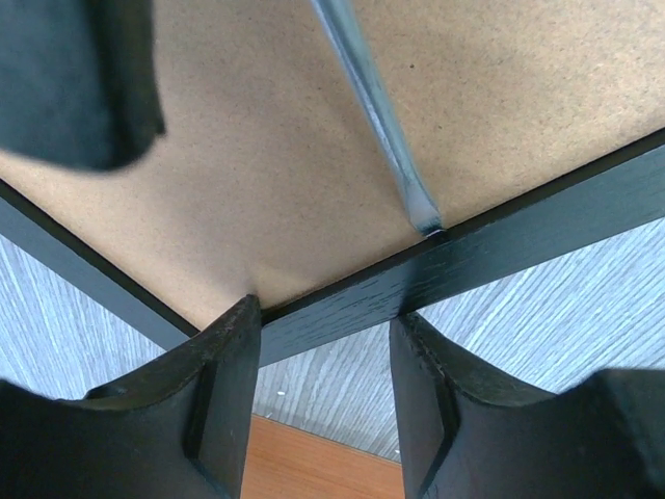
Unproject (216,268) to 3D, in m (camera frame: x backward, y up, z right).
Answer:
(-0.143, -0.006, -0.037)

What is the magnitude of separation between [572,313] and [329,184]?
98 millimetres

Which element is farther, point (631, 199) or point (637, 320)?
point (637, 320)

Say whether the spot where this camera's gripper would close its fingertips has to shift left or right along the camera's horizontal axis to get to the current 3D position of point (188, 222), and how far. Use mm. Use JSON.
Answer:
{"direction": "left", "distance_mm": 40}

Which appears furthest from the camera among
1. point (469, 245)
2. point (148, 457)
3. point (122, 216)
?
point (122, 216)

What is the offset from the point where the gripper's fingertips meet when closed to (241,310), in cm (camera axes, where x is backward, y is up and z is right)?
(2.4, 0.2, -2.2)

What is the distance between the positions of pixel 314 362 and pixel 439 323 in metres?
0.062

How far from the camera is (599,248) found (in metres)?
0.133

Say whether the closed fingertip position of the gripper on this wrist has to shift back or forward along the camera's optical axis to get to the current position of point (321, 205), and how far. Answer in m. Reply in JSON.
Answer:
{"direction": "back", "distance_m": 0.029}

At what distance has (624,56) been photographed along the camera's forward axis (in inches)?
3.37

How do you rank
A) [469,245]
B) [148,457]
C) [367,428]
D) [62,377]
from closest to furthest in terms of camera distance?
[148,457] < [469,245] < [367,428] < [62,377]

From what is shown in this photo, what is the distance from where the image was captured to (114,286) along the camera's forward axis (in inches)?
6.06

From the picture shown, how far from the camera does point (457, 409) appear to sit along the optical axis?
67 millimetres

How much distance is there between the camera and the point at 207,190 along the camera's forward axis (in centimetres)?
12.4

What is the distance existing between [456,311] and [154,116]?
0.383 ft

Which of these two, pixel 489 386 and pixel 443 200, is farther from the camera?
pixel 443 200

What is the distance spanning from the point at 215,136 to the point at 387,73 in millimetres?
45

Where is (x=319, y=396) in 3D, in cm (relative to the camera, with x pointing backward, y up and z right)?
(-22.0, -7.2, -0.6)

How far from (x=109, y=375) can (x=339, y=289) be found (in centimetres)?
18.0

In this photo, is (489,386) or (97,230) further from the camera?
(97,230)

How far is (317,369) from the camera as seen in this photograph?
20.4 cm

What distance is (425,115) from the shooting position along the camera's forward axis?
0.100 meters

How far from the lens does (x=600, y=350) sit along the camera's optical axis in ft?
0.531

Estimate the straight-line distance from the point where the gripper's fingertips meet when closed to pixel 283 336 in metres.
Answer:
0.018

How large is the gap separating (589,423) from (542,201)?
75mm

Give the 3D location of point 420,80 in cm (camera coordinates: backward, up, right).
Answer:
(-9.6, 3.6, 1.9)

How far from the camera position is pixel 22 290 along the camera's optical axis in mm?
209
